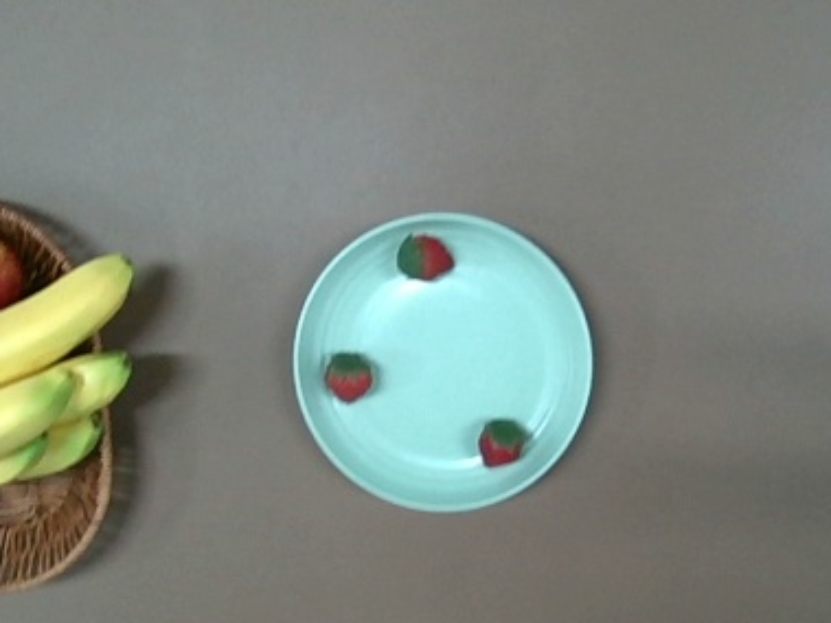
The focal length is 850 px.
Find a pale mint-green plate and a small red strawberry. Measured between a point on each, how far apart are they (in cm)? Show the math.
Pale mint-green plate: pixel (483, 343), depth ~ 58.1 cm
Small red strawberry: pixel (503, 437), depth ~ 56.8 cm
Offset in the image plane ~ 6.5 cm
Depth offset = 58.1 - 56.8 = 1.3 cm
Straight-line distance = sqrt(offset in the image plane**2 + depth offset**2) = sqrt(6.5**2 + 1.3**2) = 6.6 cm
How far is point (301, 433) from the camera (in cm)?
60.3
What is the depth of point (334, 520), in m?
0.612
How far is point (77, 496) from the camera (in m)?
0.605
